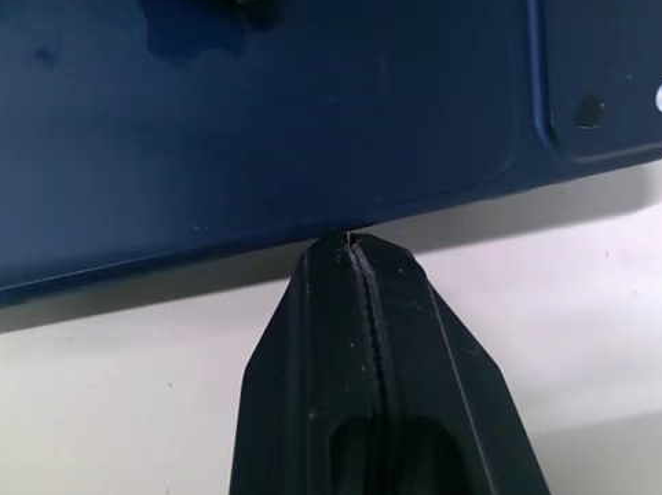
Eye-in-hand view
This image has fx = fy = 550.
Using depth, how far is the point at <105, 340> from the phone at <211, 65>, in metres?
Approximately 0.053 metres.

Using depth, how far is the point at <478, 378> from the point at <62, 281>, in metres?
Approximately 0.062 metres.

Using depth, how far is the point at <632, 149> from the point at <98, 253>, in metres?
Approximately 0.104 metres.

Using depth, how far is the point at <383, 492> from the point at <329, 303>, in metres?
Approximately 0.023 metres.

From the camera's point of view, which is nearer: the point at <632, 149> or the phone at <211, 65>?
That's the phone at <211, 65>.

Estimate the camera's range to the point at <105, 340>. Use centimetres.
Its depth is about 9.7 centimetres.

